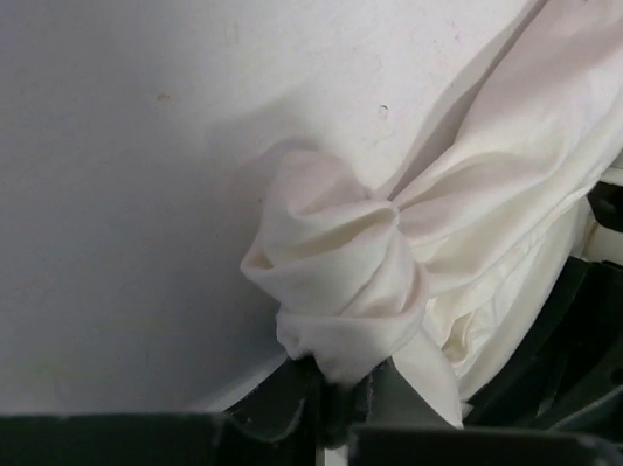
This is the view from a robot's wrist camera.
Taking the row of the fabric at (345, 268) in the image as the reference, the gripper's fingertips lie below it.
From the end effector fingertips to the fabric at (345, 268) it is 0.05 m.
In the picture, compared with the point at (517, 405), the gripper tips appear higher.
